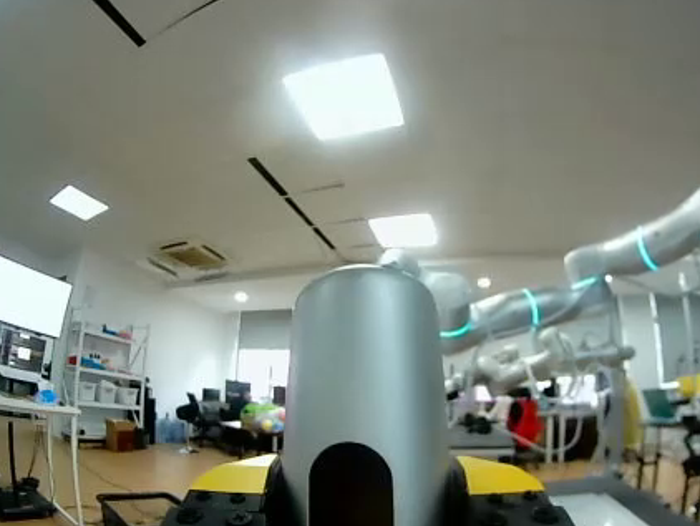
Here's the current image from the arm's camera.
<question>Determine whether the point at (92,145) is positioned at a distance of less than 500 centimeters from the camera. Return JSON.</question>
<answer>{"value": true}</answer>
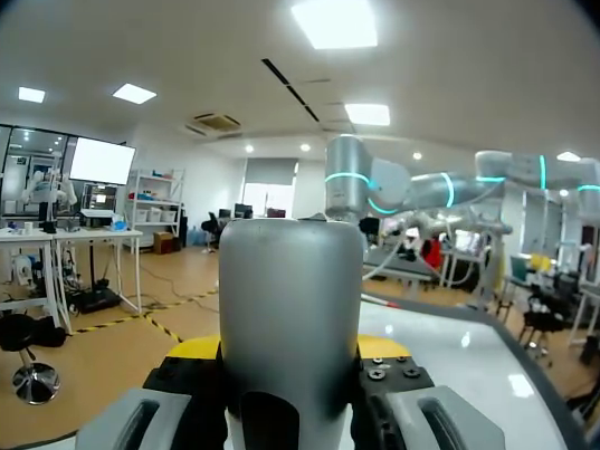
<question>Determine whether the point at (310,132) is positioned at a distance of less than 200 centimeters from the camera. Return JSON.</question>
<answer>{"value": false}</answer>
